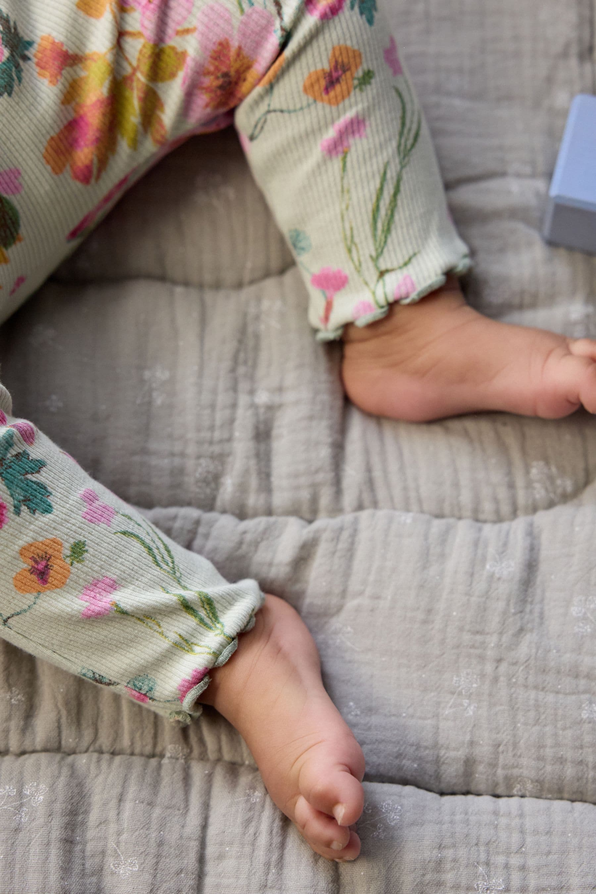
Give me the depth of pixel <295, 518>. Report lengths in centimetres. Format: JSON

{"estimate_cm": 42.7}

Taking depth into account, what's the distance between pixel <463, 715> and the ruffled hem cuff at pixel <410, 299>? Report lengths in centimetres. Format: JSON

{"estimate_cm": 15.7}

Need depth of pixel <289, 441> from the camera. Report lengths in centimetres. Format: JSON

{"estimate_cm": 43.6}

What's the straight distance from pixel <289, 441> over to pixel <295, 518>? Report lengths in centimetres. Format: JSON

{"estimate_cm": 3.1}

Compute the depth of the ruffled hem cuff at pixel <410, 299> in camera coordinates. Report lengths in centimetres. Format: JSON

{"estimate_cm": 42.2}

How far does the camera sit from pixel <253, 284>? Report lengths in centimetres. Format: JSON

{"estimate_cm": 46.5}

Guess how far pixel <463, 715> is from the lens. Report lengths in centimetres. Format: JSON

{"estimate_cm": 39.1}

